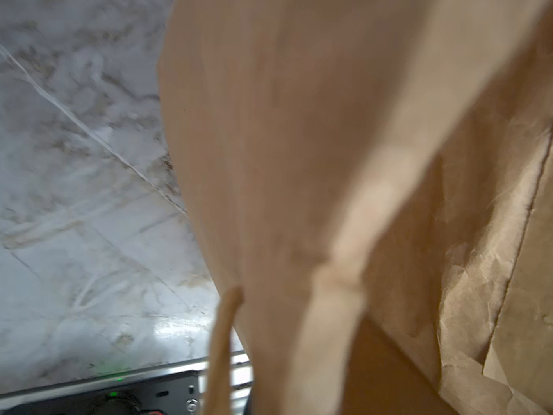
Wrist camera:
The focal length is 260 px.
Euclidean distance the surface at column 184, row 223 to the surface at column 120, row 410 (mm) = 222
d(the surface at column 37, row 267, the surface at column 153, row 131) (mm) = 194
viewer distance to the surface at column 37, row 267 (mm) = 304
